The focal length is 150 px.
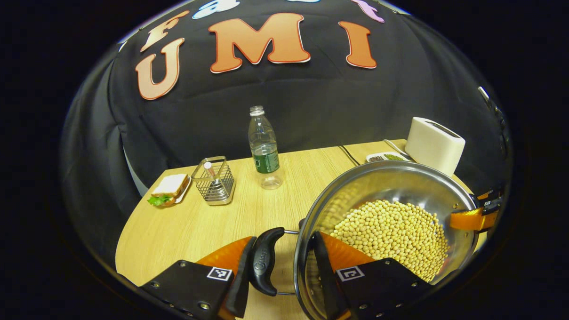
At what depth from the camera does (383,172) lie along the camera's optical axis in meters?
0.185

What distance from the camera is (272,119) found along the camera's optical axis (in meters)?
0.524

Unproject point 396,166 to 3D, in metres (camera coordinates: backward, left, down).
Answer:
(-0.182, -0.169, 0.010)

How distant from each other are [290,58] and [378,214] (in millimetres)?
537

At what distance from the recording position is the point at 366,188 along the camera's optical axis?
19.3 cm

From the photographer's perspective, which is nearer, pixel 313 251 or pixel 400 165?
pixel 313 251

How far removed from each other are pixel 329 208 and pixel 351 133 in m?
0.509

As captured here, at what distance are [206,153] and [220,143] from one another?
3.43 inches

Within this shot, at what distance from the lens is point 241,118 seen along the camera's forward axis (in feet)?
1.686

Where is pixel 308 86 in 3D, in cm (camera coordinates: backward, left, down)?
(-46.4, -8.2, -29.2)

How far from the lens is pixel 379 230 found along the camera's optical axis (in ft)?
0.525

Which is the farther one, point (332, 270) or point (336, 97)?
point (336, 97)

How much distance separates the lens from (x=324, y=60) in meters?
0.403

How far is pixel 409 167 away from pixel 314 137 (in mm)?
423

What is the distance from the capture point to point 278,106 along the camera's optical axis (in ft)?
1.640

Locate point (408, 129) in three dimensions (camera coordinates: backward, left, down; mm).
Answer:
(-533, -599, -172)

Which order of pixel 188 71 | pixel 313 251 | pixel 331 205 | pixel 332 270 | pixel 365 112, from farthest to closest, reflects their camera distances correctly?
pixel 365 112
pixel 188 71
pixel 331 205
pixel 313 251
pixel 332 270

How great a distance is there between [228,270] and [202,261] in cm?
2.5

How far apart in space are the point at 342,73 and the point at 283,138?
0.368 meters

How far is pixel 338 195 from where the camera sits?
16.7 cm

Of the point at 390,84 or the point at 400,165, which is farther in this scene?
the point at 390,84

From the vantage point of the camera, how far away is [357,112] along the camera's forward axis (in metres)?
0.525

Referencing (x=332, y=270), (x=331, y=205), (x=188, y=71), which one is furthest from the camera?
(x=188, y=71)
